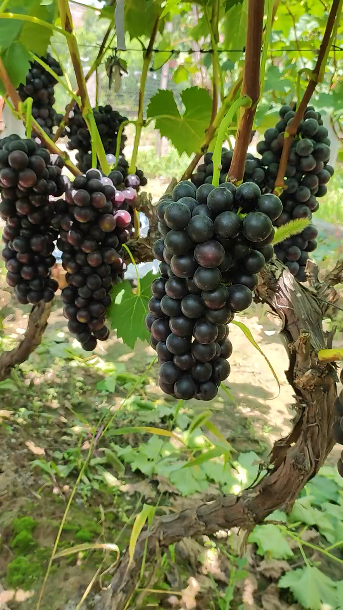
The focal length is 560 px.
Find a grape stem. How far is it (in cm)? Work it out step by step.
Pixel: (141, 97)
Edges: (131, 172), (158, 16)
Size in the image = √((158 - 131)² + (172 - 16)²) = 158 px
True size ≈ 21.9 cm
Distance from the camera = focal length × true size / size in the image = 560 × 21.9 / 158 = 77.6 cm
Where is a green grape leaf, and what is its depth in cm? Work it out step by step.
Pixel: (130, 310)
Edges: (126, 344), (149, 271)
Size in the image = √((149 - 126)² + (344 - 271)²) = 77 px
True size ≈ 9.9 cm
Distance from the camera = focal length × true size / size in the image = 560 × 9.9 / 77 = 72.0 cm
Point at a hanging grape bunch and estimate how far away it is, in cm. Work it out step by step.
Pixel: (206, 278)
Edges: (177, 397), (228, 183)
Size in the image = √((228 - 177)² + (397 - 183)²) = 220 px
True size ≈ 18.2 cm
Distance from the camera = focal length × true size / size in the image = 560 × 18.2 / 220 = 46.3 cm
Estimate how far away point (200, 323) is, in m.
0.473
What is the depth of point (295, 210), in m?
0.702
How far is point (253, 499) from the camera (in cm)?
68.1
